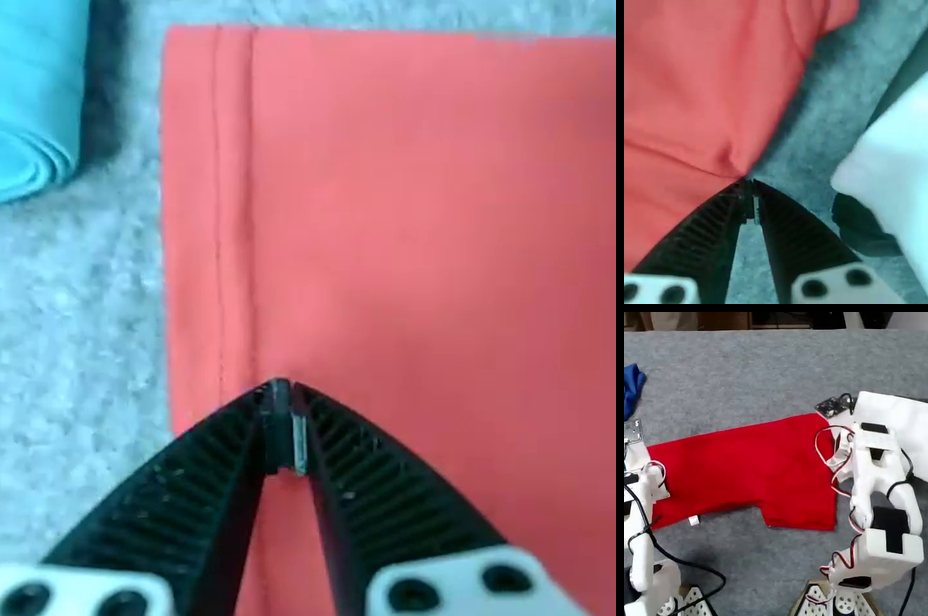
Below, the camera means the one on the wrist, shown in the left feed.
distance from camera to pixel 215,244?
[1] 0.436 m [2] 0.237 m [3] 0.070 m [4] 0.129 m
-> [4] 0.129 m
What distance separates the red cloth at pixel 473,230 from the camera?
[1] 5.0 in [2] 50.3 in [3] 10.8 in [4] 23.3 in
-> [1] 5.0 in
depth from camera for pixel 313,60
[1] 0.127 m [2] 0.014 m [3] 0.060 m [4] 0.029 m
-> [1] 0.127 m
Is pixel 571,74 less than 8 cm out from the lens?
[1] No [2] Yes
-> [1] No
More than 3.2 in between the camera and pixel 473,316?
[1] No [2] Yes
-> [2] Yes
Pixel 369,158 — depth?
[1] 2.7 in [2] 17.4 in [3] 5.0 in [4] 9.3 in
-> [3] 5.0 in
